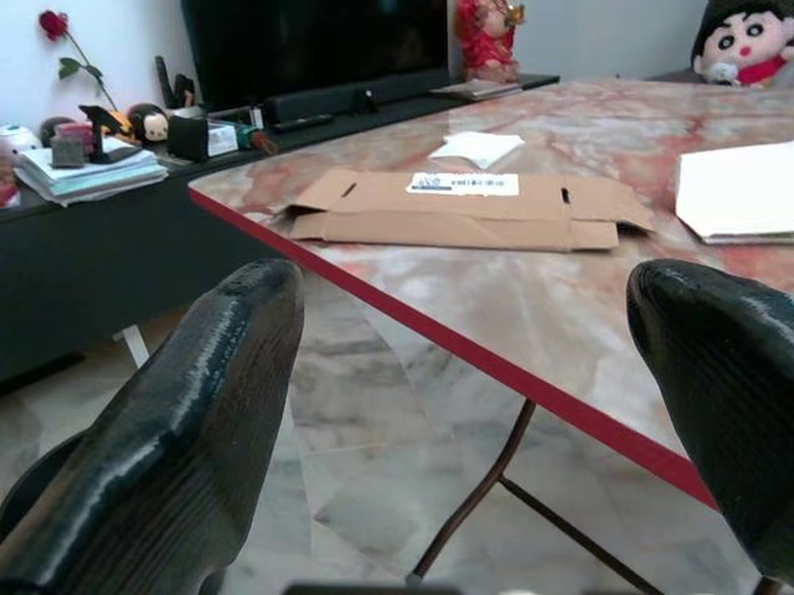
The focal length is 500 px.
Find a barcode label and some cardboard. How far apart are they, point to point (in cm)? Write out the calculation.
Barcode label: pixel (459, 185), depth: about 46.8 cm
Cardboard: pixel (367, 207), depth: about 42.9 cm
Gap across the image: about 8.8 cm
Depth gap = 46.8 - 42.9 = 3.9 cm
Total distance = sqrt(gap across the image^2 + depth gap^2) = sqrt(8.8^2 + 3.9^2) = 9.6 cm
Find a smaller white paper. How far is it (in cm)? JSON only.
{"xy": [484, 149], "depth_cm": 59.6}
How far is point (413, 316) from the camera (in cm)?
31.6
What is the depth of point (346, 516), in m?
0.98
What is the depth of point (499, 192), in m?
0.45
